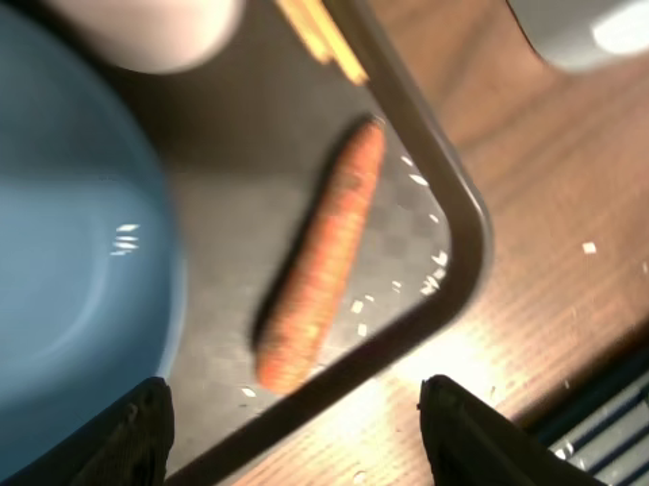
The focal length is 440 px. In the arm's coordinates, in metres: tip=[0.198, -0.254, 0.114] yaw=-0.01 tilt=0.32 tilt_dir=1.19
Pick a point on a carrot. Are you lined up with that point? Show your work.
Carrot: at (308, 299)
Where the gripper would land: (260, 275)
Gap right in the picture ≈ 0.020 m
Gap up in the picture ≈ -0.006 m
Picture right, in the arm's axes = (cos(yaw), sin(yaw)) = (cos(-0.01), sin(-0.01)) = (1.000, -0.010)
Picture up, in the arm's axes = (-sin(yaw), cos(yaw)) = (0.010, 1.000)
Move = gap right · picture right + gap up · picture up = 0.020 · (1.000, -0.010) + (-0.006) · (0.010, 1.000) = (0.020, -0.006) m
New position = tip + move = (0.198, -0.254) + (0.020, -0.006) = (0.218, -0.260) m
Distance to move = √(0.020² + (-0.006)²) = 0.021 m
Lined up (within 0.02 m)? 0.021 ≥ 0.02, so no
